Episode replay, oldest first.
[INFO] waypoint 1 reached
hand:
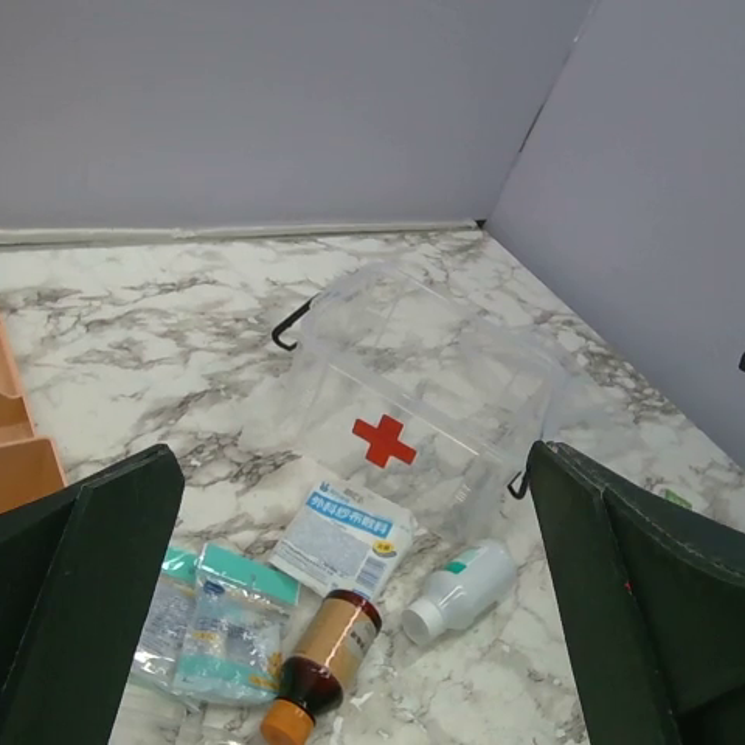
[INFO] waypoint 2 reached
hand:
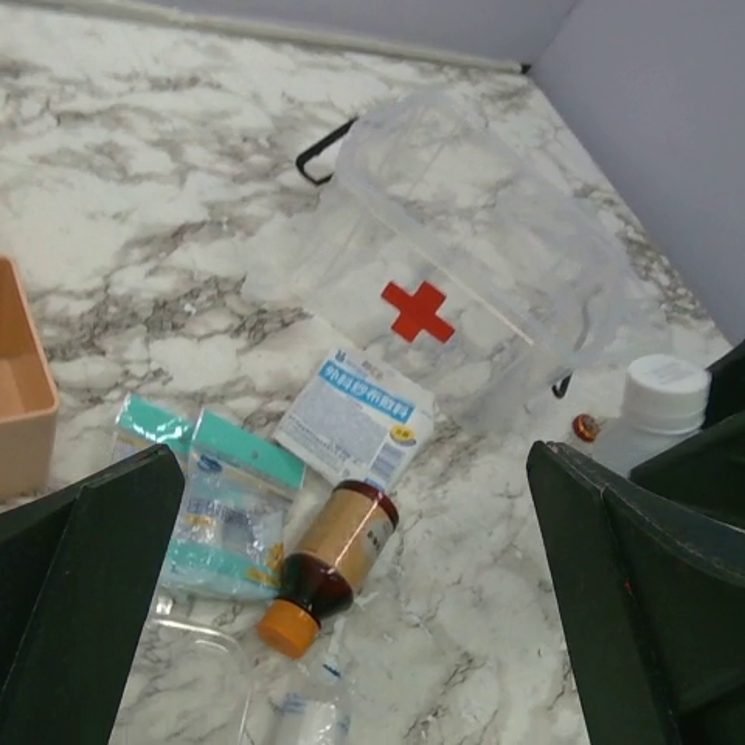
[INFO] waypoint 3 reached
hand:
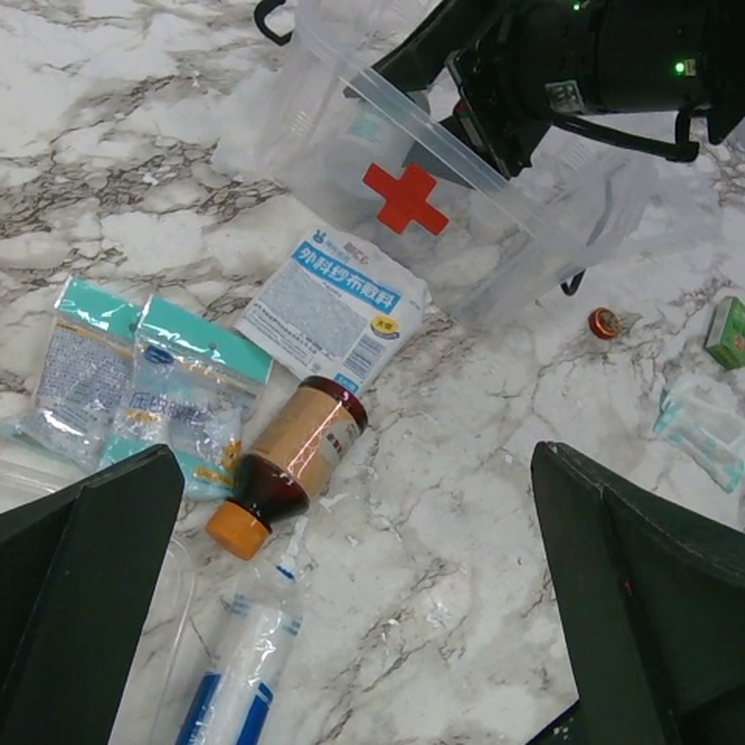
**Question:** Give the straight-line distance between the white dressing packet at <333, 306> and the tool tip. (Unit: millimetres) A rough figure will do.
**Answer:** 235 mm in a straight line.

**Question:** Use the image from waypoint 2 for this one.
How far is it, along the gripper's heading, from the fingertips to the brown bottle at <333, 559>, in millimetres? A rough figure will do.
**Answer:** That'd be 53 mm.

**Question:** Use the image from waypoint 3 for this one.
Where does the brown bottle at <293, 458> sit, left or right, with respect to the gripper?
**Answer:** The answer is left.

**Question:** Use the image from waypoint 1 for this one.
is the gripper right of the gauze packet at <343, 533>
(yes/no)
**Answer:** yes

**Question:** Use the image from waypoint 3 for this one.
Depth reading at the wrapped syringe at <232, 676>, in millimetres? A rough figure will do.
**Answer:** Around 276 mm.

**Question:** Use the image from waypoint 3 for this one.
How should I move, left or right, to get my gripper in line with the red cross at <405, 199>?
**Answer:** Hmm, right.

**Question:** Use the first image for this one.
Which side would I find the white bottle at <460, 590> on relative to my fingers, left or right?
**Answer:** Pretty sure it's right.

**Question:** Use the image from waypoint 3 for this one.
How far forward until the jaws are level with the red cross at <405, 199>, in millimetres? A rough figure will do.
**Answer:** Roughly 235 mm ahead of the tips.

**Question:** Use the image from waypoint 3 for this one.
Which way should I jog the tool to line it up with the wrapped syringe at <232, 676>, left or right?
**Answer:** I'd say left.

